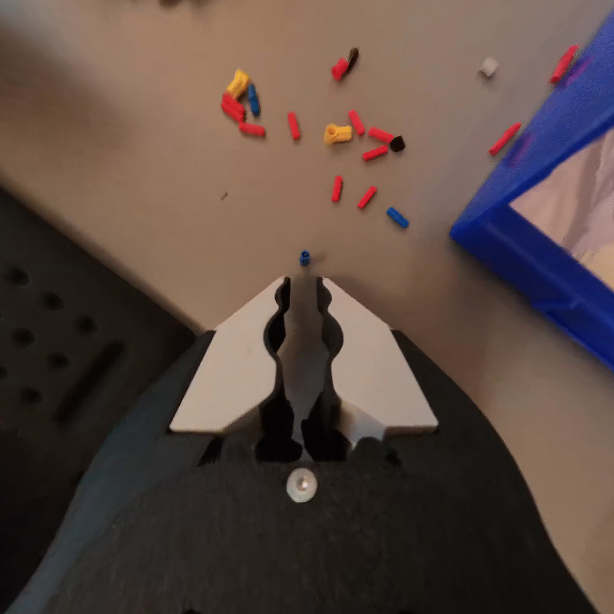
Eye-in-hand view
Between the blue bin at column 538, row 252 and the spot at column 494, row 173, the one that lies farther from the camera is the spot at column 494, row 173.
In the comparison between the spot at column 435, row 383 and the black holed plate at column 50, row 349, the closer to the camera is the spot at column 435, row 383.
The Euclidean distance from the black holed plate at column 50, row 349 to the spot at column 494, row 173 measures 27.6 cm.
